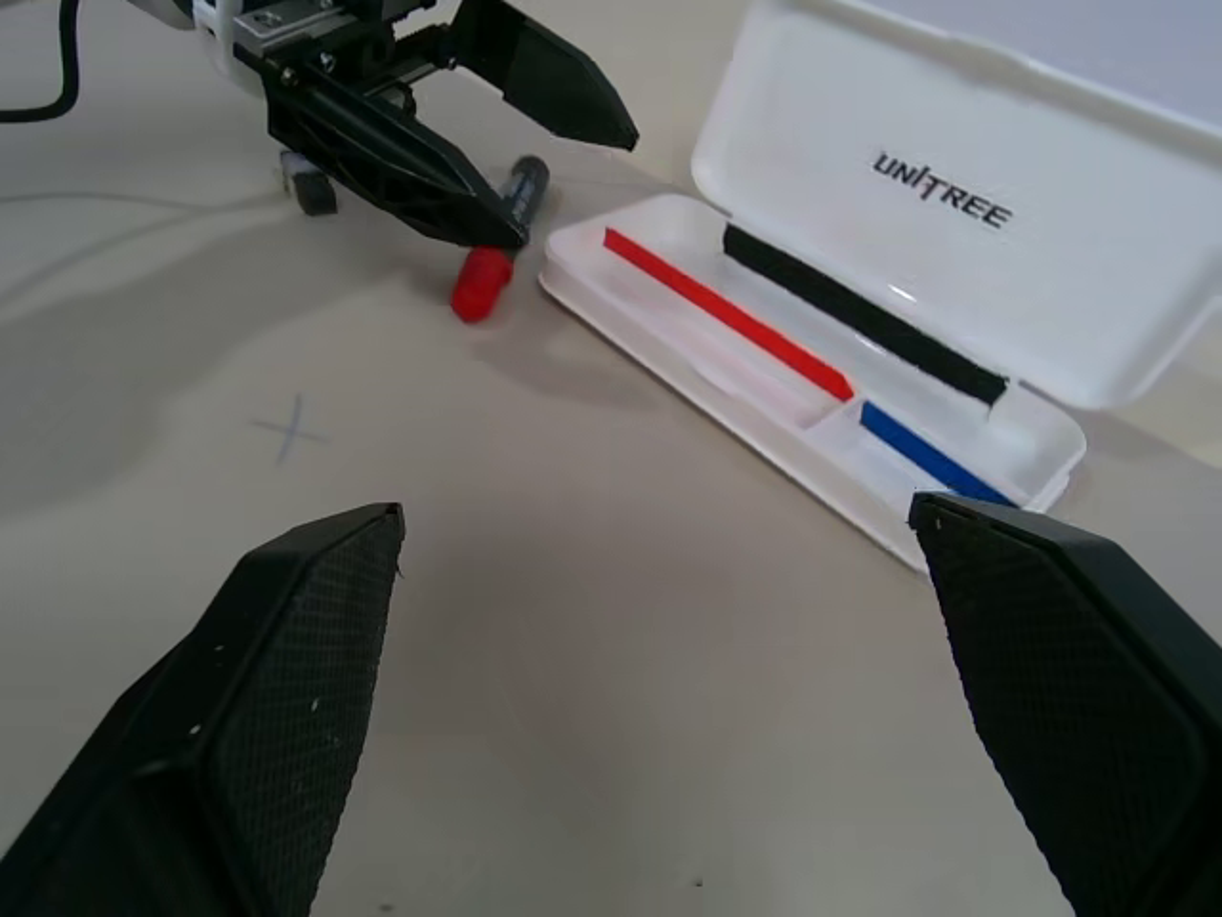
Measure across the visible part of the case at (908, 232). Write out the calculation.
Actual span ≈ 21.7 cm
Endpoints: (720, 90), (1129, 400)
Span in pixels = √((1129 − 720)² + (400 − 90)²) = 513 px
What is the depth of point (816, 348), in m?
0.304
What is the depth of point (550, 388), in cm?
27.5
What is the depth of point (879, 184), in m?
0.315
